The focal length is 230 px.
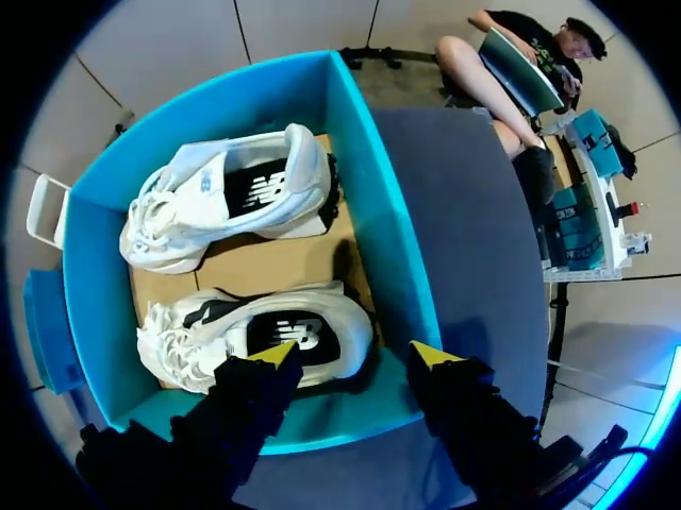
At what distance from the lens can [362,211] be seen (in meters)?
0.20

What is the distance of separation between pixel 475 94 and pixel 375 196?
72.1cm

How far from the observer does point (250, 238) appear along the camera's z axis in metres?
0.24

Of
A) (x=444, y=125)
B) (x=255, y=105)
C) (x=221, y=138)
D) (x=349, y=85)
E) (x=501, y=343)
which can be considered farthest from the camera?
(x=444, y=125)

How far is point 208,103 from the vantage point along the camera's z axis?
0.14m

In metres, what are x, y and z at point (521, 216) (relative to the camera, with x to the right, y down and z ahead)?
(0.289, -0.079, 0.305)

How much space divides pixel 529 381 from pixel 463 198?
371 millimetres

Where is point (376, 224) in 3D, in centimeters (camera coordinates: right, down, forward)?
(1.6, -2.8, 16.8)

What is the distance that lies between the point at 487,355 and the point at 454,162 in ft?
0.99

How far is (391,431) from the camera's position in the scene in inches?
9.85

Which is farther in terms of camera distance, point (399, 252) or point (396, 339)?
point (396, 339)

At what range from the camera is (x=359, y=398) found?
15.4 centimetres

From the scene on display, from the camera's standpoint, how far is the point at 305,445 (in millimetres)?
108

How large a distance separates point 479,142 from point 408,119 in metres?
0.14

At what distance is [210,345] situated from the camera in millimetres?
141

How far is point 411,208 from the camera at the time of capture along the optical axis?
11.14 inches

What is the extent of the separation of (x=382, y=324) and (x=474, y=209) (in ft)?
0.70

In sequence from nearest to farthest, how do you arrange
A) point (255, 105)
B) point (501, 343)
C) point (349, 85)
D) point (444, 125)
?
1. point (349, 85)
2. point (255, 105)
3. point (501, 343)
4. point (444, 125)

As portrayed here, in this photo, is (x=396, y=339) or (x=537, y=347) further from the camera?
(x=537, y=347)

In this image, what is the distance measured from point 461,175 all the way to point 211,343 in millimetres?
370

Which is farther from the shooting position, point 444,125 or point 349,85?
point 444,125

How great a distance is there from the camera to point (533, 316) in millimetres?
294

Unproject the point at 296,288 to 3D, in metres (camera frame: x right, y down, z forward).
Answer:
(-0.066, 0.030, 0.245)
